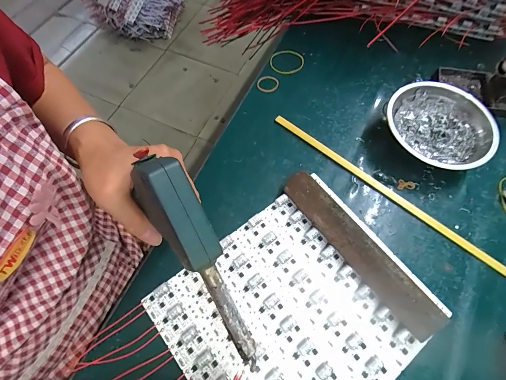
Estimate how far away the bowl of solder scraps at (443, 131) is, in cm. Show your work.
Edge pixels: (388, 125), (498, 125)
Real span ≈ 13.8 cm
Span in the image = 498 − 388 = 110 px
Focal length ≈ 290 px
Distance = focal length × real span / span in the image = 290 × 13.8 / 110 = 36.4 cm
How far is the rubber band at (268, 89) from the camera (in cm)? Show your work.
Edge pixels: (256, 84), (279, 84)
Real span ≈ 3.3 cm
Span in the image = 279 − 256 = 23 px
Distance = focal length × real span / span in the image = 290 × 3.3 / 23 = 41.6 cm
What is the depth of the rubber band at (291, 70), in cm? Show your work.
Edge pixels: (269, 62), (304, 62)
Real span ≈ 5.3 cm
Span in the image = 304 − 269 = 35 px
Distance = focal length × real span / span in the image = 290 × 5.3 / 35 = 43.9 cm
